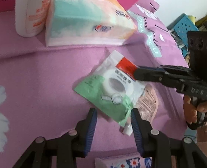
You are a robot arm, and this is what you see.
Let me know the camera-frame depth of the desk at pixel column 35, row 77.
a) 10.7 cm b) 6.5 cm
a)
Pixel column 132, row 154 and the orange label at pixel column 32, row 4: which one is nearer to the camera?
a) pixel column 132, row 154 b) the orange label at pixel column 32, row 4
b)
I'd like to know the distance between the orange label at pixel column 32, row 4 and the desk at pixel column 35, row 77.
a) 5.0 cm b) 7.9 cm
b)
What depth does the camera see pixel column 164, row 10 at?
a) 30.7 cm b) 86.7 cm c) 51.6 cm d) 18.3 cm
c)
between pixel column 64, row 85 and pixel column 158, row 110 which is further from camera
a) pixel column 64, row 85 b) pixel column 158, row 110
b)
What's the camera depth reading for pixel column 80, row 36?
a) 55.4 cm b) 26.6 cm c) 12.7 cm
c)
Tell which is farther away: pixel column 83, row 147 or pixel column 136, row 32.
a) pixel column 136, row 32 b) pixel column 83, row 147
a)
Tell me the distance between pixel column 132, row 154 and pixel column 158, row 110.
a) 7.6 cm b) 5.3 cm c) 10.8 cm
c)
